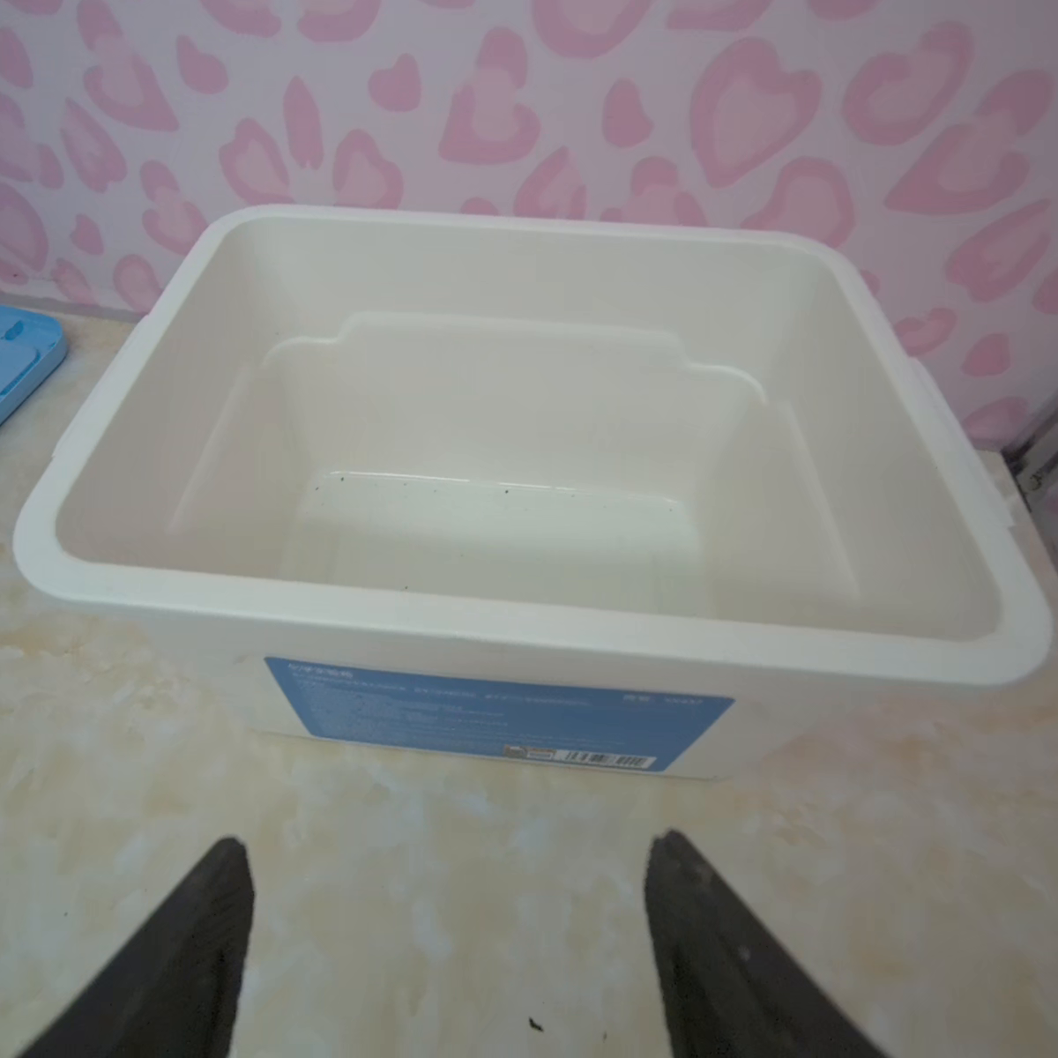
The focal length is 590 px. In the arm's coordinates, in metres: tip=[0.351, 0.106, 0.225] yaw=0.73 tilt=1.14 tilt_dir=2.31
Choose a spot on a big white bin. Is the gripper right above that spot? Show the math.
Big white bin: at (595, 465)
Where the gripper would land: (445, 975)
Offset right in the picture ≈ 0.107 m
Offset up in the picture ≈ 0.272 m
Picture right, in the arm's axes = (cos(yaw), sin(yaw)) = (cos(0.73), sin(0.73)) = (0.745, 0.667)
Picture up, in the arm's axes = (-sin(yaw), cos(yaw)) = (-0.667, 0.745)
Move = offset right · picture right + offset up · picture up = 0.107 · (0.745, 0.667) + 0.272 · (-0.667, 0.745) = (-0.102, 0.274) m
Target = tip + move = (0.351, 0.106) + (-0.102, 0.274) = (0.249, 0.380) m
Distance to move = √((-0.102)² + 0.274²) = 0.292 m
Lined up (within 0.02 m)? 0.292 ≥ 0.02, so no
